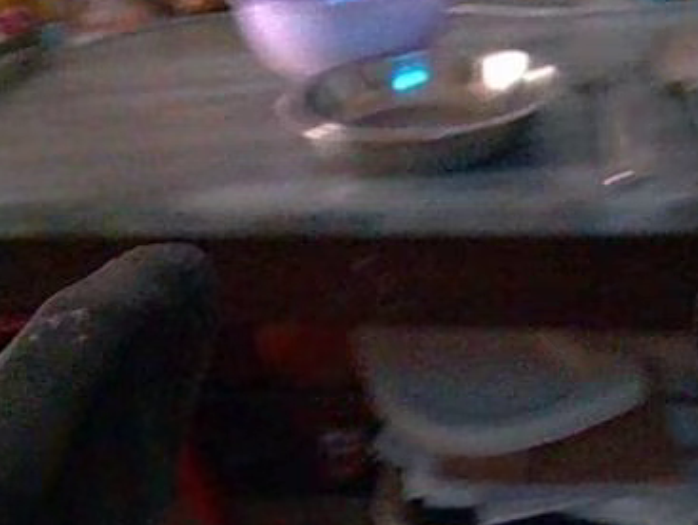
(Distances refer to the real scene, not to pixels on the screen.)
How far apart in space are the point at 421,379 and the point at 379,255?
1.673 ft

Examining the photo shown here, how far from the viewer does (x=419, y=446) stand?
820mm

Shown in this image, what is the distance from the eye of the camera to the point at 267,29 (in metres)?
0.478

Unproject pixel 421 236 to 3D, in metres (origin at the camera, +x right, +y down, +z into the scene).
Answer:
(0.035, -0.012, 0.367)

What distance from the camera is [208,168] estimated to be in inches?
16.44

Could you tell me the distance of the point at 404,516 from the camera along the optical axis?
32.00 inches

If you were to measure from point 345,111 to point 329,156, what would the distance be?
0.112 ft

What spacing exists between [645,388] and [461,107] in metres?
0.533

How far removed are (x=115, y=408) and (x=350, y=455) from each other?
102.0cm

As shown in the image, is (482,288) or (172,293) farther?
(482,288)

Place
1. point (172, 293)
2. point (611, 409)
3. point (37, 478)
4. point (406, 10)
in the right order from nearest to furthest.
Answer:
point (37, 478) < point (172, 293) < point (406, 10) < point (611, 409)

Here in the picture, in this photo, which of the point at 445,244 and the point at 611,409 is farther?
the point at 611,409

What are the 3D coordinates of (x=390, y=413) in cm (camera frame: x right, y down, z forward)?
(4.6, 16.3, 83.8)

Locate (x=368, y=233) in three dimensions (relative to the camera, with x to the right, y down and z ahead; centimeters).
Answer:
(0.9, -1.4, 37.1)

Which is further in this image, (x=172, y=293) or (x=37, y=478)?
(x=172, y=293)

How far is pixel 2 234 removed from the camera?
0.415 meters

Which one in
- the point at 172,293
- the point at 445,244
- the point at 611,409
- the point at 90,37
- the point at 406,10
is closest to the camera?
the point at 172,293

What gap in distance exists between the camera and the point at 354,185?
382 millimetres

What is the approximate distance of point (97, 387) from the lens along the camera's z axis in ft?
0.226

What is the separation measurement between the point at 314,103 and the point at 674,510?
57.4cm

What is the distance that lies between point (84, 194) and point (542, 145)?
23.7cm

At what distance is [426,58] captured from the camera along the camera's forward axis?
0.449m

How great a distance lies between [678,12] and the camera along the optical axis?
601 millimetres
